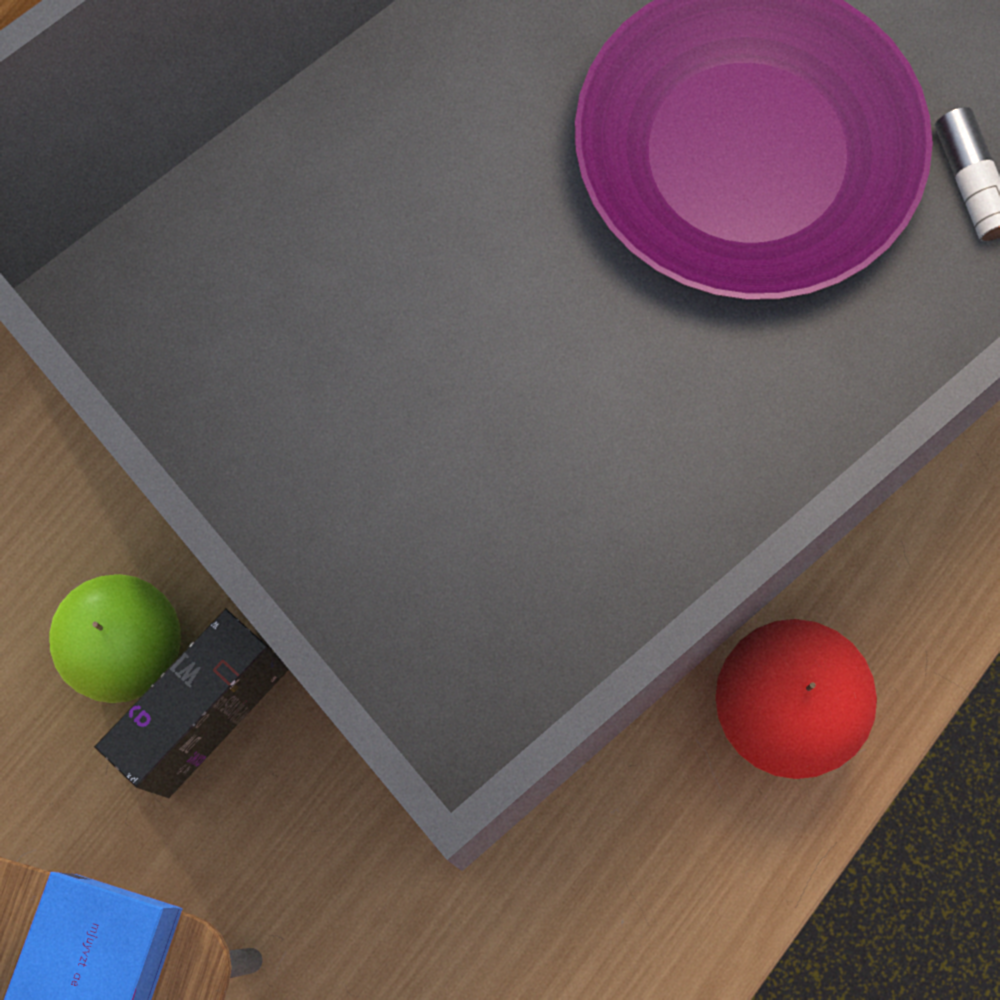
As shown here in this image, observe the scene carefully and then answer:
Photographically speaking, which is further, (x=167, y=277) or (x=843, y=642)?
(x=167, y=277)

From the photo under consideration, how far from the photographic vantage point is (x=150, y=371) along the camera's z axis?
2.704 ft

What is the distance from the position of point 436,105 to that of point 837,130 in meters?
0.219

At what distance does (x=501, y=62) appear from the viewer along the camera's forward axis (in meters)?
0.868

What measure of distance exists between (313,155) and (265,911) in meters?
0.400

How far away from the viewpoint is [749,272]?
2.687 ft

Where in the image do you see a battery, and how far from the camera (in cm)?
[972,169], 82.7 cm

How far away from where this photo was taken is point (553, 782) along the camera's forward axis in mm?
700

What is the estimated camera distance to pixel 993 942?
1.515 m

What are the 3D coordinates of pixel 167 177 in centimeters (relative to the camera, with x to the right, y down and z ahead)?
(-18.1, -17.6, 85.3)

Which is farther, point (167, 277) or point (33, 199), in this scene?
point (167, 277)

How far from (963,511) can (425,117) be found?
1.172 ft

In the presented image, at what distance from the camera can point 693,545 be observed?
79.7 centimetres

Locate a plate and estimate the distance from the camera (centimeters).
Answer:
(753,142), 85.0 centimeters

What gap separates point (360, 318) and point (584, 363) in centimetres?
12.1

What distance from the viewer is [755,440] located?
811 millimetres

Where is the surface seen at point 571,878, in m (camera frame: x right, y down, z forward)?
(0.035, 0.183, 0.759)

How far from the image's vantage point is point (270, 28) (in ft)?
2.667
